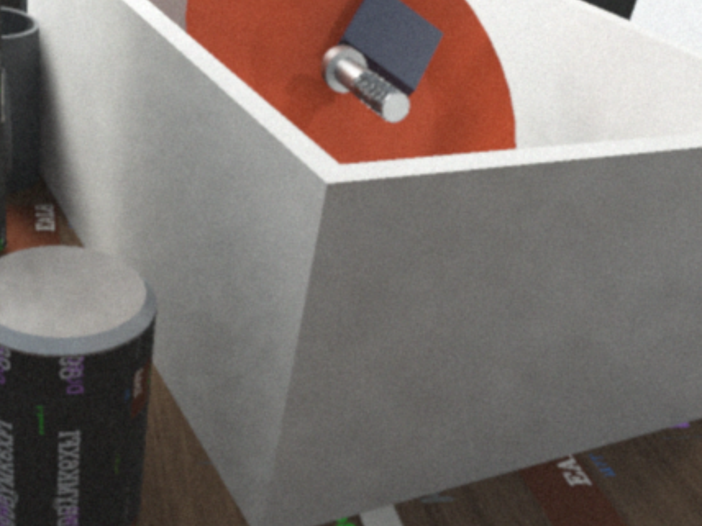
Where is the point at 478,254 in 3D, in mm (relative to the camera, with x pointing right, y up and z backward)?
(48, 3, -353)

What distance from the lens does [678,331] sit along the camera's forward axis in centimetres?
45.9

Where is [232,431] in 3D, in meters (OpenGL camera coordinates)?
(-0.052, -0.074, -0.389)

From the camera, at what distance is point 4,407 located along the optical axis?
11.26 inches

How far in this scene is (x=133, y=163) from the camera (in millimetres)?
457

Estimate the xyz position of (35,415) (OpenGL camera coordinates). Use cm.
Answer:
(-10.4, -5.0, -28.5)

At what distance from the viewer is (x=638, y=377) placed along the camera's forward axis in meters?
0.46

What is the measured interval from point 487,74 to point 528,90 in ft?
0.14

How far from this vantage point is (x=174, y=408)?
1.448ft

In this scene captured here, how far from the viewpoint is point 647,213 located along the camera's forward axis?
39.4cm

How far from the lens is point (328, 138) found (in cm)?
52.3

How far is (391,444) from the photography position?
0.39 meters

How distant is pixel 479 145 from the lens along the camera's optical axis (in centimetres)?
57.7
